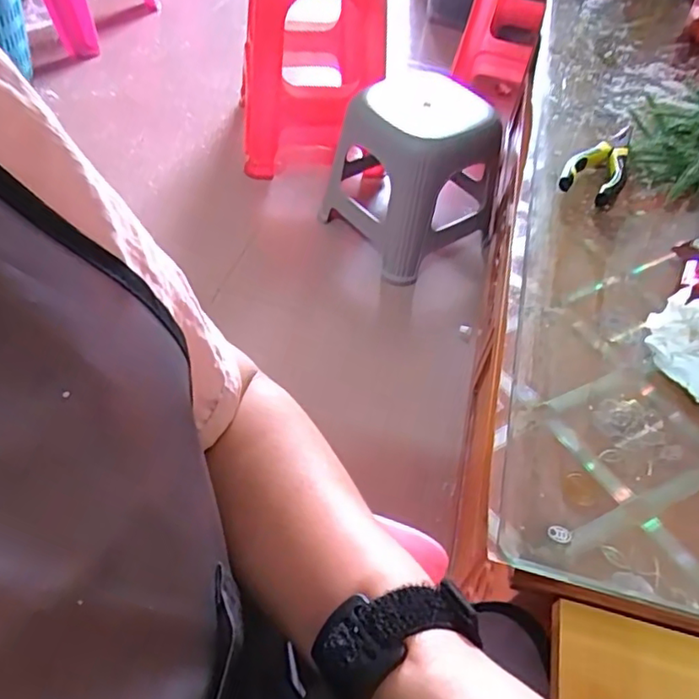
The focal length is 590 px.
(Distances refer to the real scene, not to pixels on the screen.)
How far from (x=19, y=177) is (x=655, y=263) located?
1.638ft

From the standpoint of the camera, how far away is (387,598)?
23.4cm

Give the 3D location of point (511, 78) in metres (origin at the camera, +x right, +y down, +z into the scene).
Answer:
(0.410, -0.686, 1.503)

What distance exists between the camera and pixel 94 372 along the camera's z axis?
0.619 feet

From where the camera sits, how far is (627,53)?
79.4 cm

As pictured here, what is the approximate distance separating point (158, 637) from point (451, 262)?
1116 mm

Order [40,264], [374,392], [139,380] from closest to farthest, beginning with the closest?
[40,264]
[139,380]
[374,392]

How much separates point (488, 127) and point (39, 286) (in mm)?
1036

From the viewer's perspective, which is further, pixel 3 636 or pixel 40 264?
pixel 40 264

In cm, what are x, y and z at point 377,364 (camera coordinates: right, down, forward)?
(6.3, 3.3, 131.7)

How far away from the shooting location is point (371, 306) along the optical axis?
51.13 inches

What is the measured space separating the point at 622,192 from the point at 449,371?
66.4cm

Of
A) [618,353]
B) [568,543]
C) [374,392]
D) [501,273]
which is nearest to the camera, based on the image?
[568,543]

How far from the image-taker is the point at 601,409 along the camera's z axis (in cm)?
41.3

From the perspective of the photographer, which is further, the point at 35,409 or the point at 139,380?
the point at 139,380

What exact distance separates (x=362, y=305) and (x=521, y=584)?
97.7 cm

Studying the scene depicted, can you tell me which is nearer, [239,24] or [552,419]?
[552,419]

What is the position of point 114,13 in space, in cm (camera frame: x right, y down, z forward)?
(-77.2, -110.2, 194.7)

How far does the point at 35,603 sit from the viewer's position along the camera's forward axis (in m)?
0.16

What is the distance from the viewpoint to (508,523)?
14.20 inches

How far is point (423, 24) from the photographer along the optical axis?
188.6 cm

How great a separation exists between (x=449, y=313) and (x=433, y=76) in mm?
454

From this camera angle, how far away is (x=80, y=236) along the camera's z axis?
0.20 metres
